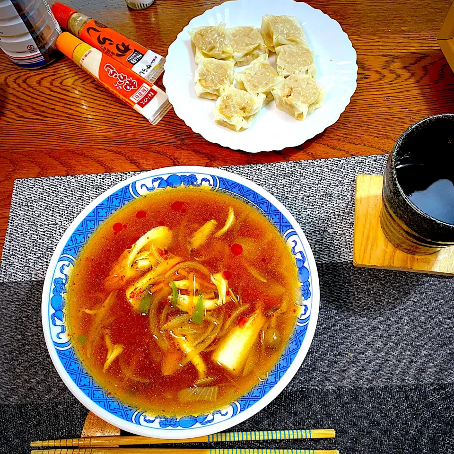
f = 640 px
### how far away is pixel x=91, y=336 from the blue and white ceramic bowl located at x=79, y=240
Use a full sentence.
The estimated distance from pixel x=91, y=336 to the blue and white ceramic bowl located at x=79, y=240 is 0.073 meters.

### Between the shumai dumpling located at x=299, y=95 and the blue and white ceramic bowl located at x=79, y=240, which is at greater depth? Use a full sentence.
Between the blue and white ceramic bowl located at x=79, y=240 and the shumai dumpling located at x=299, y=95, the one that lies farther from the camera is the shumai dumpling.

### What is the distance between the bowl of ramen soup located at x=180, y=301 and the shumai dumpling located at x=299, y=95, measured point to point? Use a full sentence.
A straight line from the bowl of ramen soup located at x=180, y=301 to the shumai dumpling located at x=299, y=95 would be 0.216 meters long.

### What's the camera's distance to the bowl of ramen soup located at x=180, y=301? Use a full sentence.
Measured from the camera, the bowl of ramen soup located at x=180, y=301 is 0.466 meters away.

### Find the depth of the wooden chopstick located at x=205, y=438. Use a full sentence.
The wooden chopstick located at x=205, y=438 lies at roughly 0.469 meters from the camera.

### Quick one: depth of pixel x=121, y=305? Use a full sentence.
The range from the camera to pixel x=121, y=305 is 0.470 meters.

### Pick the farther one: pixel x=258, y=273 or pixel x=245, y=39. Use a full sentence.
Depth comparison of pixel x=258, y=273 and pixel x=245, y=39: the farther is pixel x=245, y=39.

### How far from the camera would you say pixel x=91, y=336 is? Use a full sentence.
The range from the camera to pixel x=91, y=336 is 0.460 meters.

